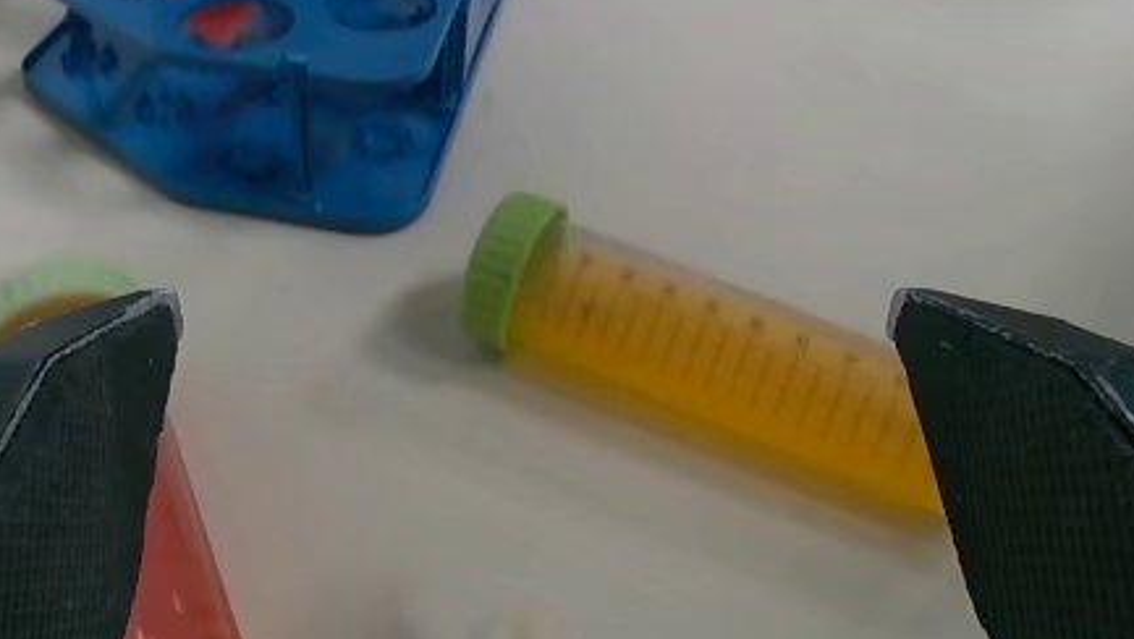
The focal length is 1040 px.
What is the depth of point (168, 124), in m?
0.275
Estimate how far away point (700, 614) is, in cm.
17.6
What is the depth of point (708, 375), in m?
0.201
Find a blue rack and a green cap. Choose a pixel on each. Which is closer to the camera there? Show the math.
Blue rack: at (278, 69), depth ≈ 23.7 cm
Green cap: at (519, 226), depth ≈ 21.5 cm
Depths: 21.5 < 23.7
Answer: green cap
